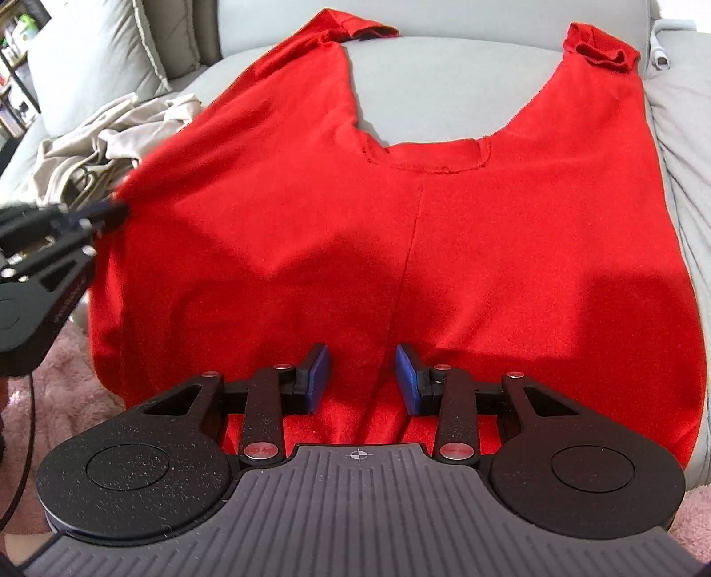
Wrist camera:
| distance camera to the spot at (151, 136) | 287 mm |
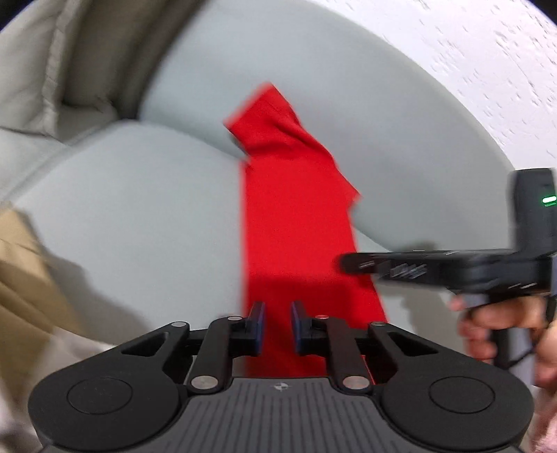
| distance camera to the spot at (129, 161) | 233 mm |
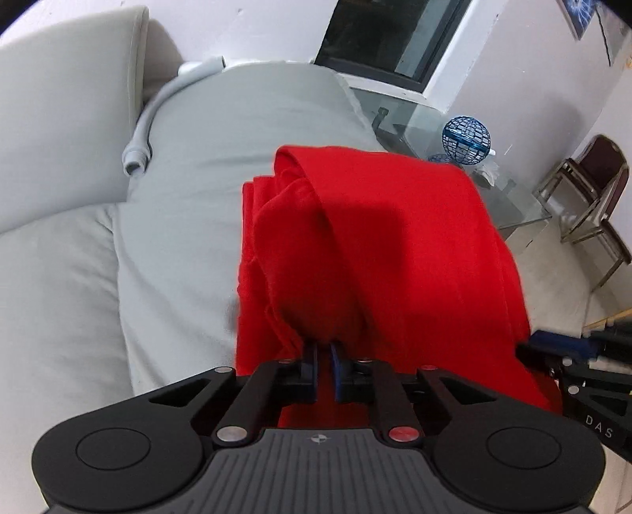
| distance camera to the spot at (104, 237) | 263 mm |
